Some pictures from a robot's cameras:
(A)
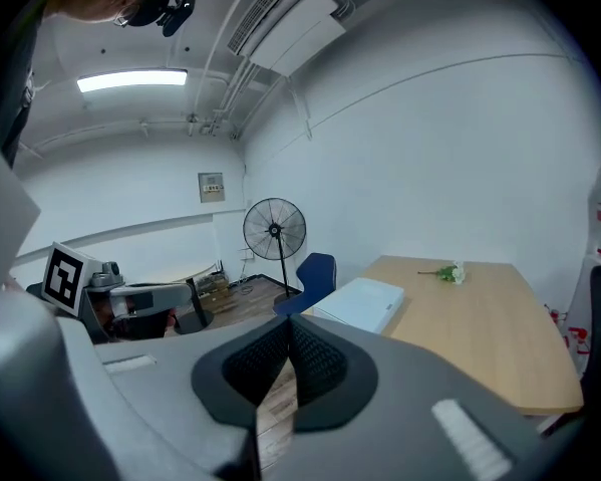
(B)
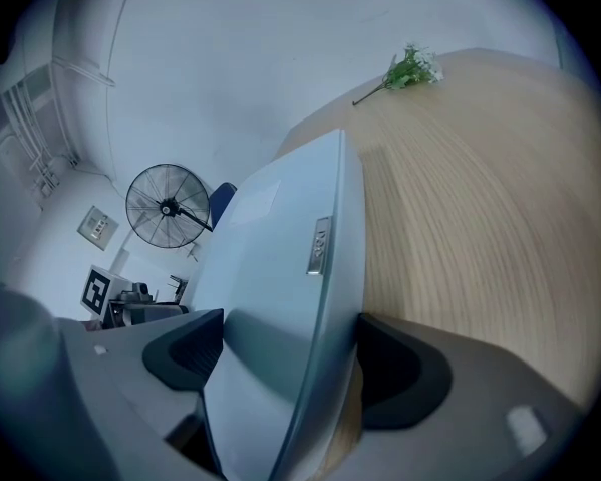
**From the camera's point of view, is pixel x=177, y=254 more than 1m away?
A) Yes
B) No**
A

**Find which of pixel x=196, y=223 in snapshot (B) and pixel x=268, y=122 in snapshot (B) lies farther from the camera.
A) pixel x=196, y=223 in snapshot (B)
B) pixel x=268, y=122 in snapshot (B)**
A

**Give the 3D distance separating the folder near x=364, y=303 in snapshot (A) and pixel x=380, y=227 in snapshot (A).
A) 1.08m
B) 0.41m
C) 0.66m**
A

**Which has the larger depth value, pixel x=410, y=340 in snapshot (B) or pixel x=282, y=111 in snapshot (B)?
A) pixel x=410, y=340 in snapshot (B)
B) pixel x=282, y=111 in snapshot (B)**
B

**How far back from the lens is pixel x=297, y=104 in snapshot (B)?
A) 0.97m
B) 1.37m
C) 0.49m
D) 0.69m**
D

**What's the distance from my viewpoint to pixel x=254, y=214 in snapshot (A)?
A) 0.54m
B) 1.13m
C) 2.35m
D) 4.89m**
C

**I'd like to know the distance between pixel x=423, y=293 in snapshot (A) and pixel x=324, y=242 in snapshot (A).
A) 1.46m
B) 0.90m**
A

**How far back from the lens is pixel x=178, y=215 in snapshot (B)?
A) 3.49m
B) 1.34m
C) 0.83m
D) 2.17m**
B

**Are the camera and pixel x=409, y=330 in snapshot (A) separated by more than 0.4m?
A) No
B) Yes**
B

